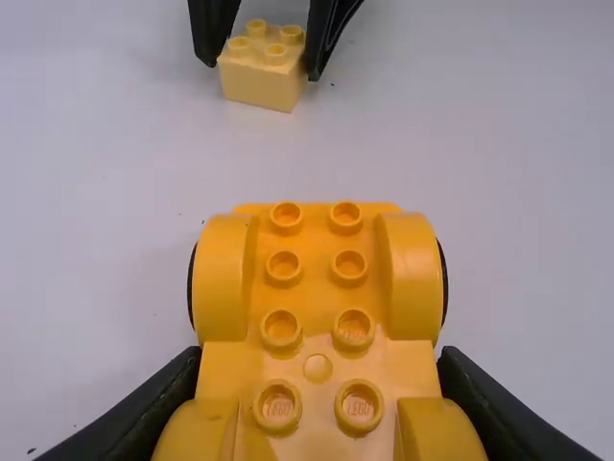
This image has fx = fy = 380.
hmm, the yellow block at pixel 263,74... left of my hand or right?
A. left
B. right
A
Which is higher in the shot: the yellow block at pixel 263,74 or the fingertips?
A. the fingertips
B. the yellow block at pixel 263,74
B
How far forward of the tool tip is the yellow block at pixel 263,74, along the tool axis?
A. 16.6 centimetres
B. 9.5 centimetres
B
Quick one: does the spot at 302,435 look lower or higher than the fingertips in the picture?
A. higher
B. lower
B
